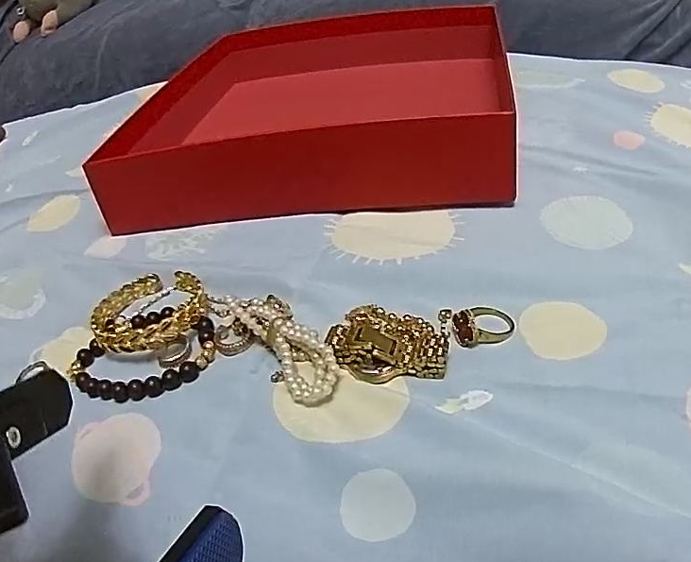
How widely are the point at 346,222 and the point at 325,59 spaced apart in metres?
0.249

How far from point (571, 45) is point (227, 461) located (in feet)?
2.679

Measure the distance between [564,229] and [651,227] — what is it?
0.046m

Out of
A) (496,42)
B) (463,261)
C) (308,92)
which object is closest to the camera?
(463,261)

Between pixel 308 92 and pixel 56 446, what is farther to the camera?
pixel 308 92

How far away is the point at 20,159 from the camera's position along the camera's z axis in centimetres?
49.3

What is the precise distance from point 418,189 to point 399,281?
0.058 metres

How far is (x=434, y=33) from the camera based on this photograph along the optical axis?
1.490ft

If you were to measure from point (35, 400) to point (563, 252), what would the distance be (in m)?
0.221

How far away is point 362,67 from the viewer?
1.574 feet

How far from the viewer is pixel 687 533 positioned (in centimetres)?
13.9

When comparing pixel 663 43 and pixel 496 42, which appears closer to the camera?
pixel 496 42

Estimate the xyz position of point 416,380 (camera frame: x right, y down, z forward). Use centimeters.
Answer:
(2.6, 3.6, 20.9)

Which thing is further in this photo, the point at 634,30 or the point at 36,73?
the point at 36,73

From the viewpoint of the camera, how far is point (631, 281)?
0.229 m

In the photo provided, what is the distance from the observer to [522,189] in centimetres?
29.7

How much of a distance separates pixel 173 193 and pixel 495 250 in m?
0.175

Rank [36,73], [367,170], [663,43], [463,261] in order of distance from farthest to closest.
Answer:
1. [36,73]
2. [663,43]
3. [367,170]
4. [463,261]

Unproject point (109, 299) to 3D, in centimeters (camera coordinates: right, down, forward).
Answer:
(-12.1, 0.7, 27.9)

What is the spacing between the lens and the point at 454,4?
0.819 m

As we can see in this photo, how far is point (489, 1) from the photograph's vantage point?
0.802 meters

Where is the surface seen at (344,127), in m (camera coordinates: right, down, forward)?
(-0.002, -0.073, 0.272)

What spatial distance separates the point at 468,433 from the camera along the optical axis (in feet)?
0.608
